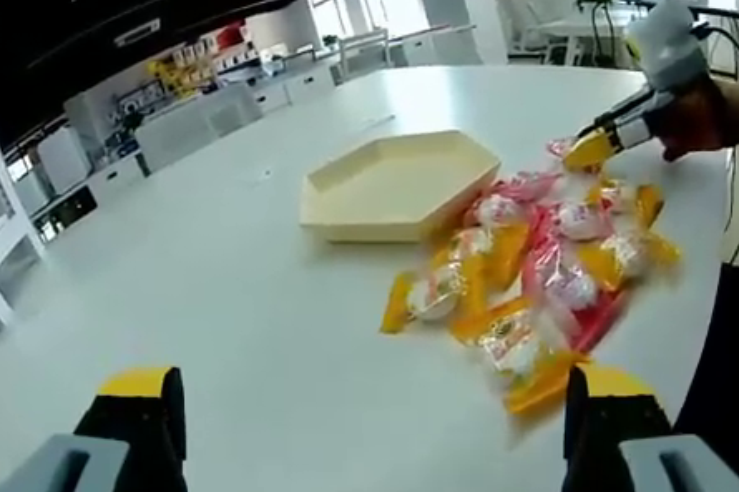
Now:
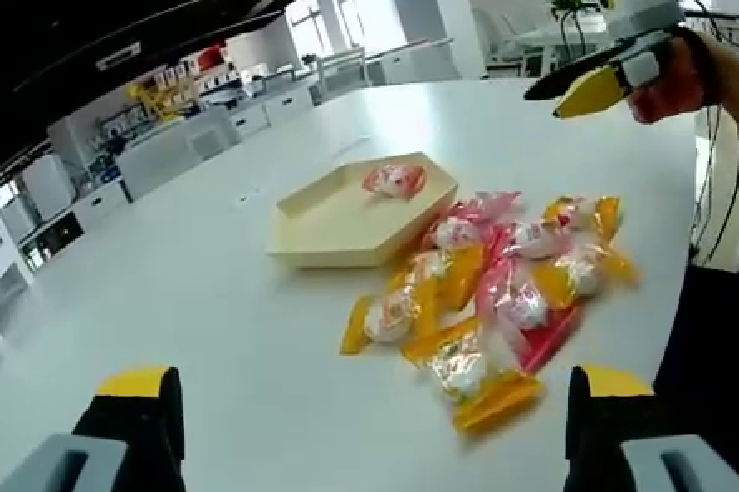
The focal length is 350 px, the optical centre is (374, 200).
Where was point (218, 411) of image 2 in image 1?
[244, 391]
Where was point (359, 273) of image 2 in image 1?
[397, 248]
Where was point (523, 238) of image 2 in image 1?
[569, 218]
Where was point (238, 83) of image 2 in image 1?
[257, 62]
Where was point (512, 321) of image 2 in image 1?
[562, 301]
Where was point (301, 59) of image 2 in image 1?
[322, 39]
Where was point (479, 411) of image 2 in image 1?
[534, 392]
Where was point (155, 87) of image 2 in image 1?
[173, 63]
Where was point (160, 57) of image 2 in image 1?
[178, 34]
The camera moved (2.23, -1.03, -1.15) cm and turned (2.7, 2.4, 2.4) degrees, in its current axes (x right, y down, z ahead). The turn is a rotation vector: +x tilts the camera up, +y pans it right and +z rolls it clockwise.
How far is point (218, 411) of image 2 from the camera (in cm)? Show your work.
Match in image 1: (244, 391)
Lens distortion: too large to triangulate
Depth: about 19.8 cm
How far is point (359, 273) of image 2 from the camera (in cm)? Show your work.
Match in image 1: (397, 248)
Lens distortion: small
Without the rotation = (397, 248) rotated by (-2.7, -2.4, -2.4) degrees = (385, 264)
Parallax in x = 385 - 359 = 26 px
Pixels from centre = 385 - 374 = 11 px
Depth = (focal length * move right - pixels from centre * move ahead) / parallax = (350 * 2.23 - 11 * (-1.15)) / 26 = (780.5 - (-12.65)) / 26 = 793.15 / 26 = 30.5 cm
